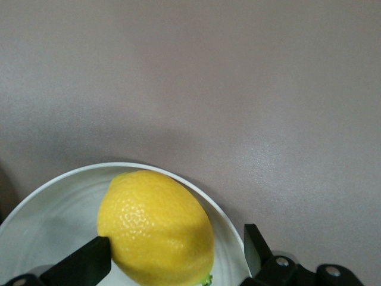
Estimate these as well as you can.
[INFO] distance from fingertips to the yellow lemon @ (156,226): 3.2 cm.
